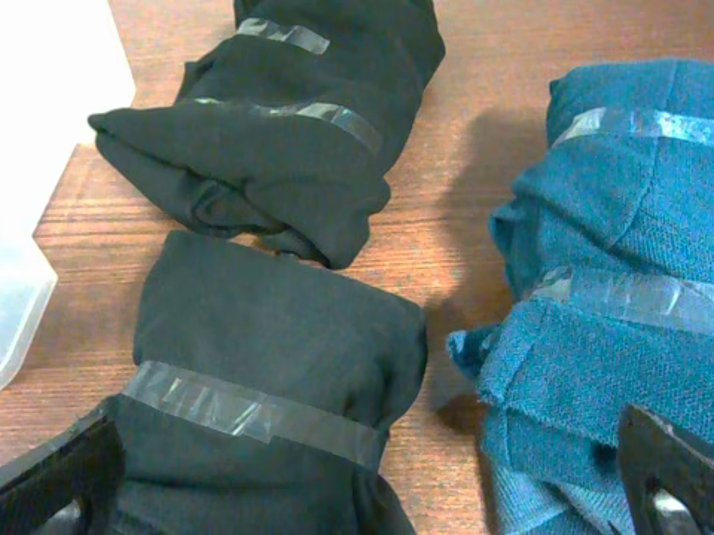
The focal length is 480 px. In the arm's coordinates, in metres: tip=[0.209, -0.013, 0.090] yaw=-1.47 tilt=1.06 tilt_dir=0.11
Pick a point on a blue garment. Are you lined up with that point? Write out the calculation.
Blue garment: at (632, 205)
Going straight down, the gripper lands at: (355, 510)
Error right in the picture ~ 0.097 m
Error up in the picture ~ 0.088 m
Picture right, in the arm's axes = (cos(yaw), sin(yaw)) = (cos(-1.47), sin(-1.47)) = (0.101, -0.995)
Picture up, in the arm's axes = (-sin(yaw), cos(yaw)) = (0.995, 0.101)
Move = error right * picture right + error up * picture up = 0.097 * (0.101, -0.995) + 0.088 * (0.995, 0.101) = (0.097, -0.088) m
Target = tip + move = (0.209, -0.013) + (0.097, -0.088) = (0.306, -0.101) m
Length of the move = sqrt(0.097**2 + (-0.088)**2) = 0.131 m
Lined up (within 0.02 m)? 0.131 >= 0.02, so no
